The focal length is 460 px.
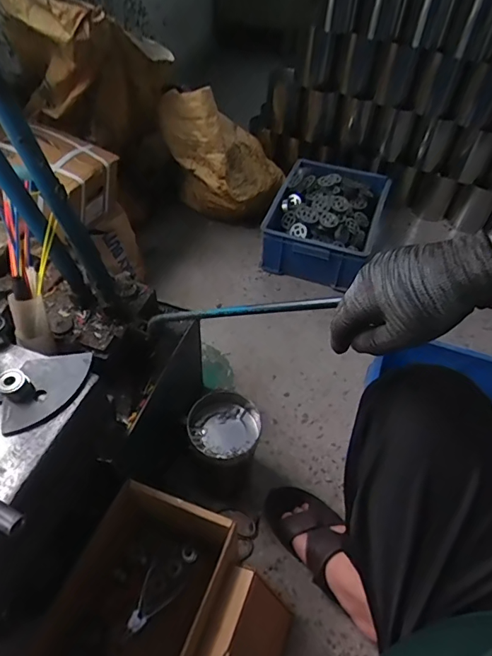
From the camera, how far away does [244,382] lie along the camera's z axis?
1082 mm

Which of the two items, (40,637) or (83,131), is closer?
(40,637)

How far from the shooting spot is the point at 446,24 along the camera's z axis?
1.160m

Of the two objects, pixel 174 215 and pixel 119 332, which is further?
pixel 174 215

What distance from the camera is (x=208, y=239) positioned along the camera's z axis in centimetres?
151.3

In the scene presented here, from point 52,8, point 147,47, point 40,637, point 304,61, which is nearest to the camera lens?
point 40,637

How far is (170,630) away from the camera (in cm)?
74.6

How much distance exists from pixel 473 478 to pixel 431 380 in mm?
100

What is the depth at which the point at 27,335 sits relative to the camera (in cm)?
63.7

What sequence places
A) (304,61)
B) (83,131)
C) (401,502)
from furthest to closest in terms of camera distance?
1. (304,61)
2. (83,131)
3. (401,502)

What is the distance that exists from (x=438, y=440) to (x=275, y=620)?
0.500m

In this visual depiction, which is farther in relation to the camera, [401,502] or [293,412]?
[293,412]

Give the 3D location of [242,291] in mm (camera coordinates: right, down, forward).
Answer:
(-11, -107, 1332)

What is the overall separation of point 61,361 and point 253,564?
542 mm

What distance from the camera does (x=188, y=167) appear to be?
1309 mm

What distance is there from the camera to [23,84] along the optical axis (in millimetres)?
1294

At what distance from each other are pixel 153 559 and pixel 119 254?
0.719 meters

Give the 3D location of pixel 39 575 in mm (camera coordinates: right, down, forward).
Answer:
(-334, 402, 738)

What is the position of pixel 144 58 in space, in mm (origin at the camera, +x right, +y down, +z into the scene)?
(-235, -625, 1055)

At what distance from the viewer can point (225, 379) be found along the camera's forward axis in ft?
3.619

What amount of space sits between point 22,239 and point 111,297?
148mm

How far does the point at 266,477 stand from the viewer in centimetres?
93.9

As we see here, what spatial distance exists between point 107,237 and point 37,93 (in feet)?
1.360
